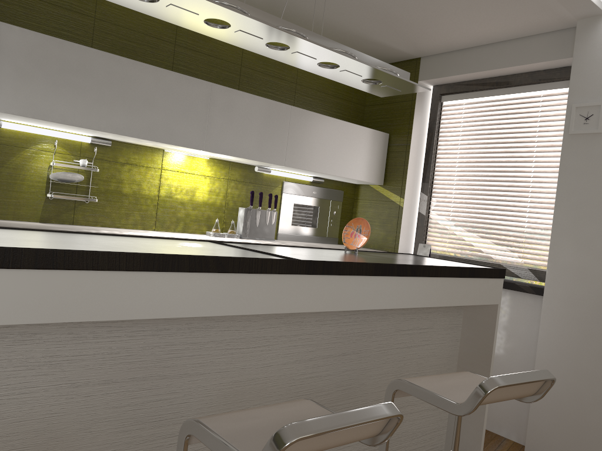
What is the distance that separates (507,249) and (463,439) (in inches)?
55.2

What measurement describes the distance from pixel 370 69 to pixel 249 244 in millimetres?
986

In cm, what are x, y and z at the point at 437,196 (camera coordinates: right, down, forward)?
(110, -23, 420)

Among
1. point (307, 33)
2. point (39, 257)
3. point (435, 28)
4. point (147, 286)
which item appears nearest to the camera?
point (39, 257)

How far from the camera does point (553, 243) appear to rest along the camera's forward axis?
10.4ft

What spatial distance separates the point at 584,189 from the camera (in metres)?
3.06

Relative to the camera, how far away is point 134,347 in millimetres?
1743

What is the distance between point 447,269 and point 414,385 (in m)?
0.79

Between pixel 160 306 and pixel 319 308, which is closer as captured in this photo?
pixel 160 306

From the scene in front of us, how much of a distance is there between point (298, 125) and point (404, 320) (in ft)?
5.60

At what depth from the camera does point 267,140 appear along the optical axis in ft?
11.7

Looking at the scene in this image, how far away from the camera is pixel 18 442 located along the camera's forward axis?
154cm

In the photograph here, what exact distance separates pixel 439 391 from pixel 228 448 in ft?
2.91

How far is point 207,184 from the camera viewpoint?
3.68 m

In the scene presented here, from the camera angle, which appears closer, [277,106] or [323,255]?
[323,255]

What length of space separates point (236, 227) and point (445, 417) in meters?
1.92

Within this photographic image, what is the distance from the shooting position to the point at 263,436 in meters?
1.29

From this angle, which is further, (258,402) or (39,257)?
(258,402)

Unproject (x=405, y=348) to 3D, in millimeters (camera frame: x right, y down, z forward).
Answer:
(536, 633, 2679)

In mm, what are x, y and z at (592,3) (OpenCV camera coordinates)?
(1636, -1247, 2922)

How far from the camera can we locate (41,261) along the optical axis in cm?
134

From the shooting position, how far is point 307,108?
13.8ft

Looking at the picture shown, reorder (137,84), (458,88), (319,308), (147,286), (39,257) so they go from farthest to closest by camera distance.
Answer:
(458,88) → (137,84) → (319,308) → (147,286) → (39,257)
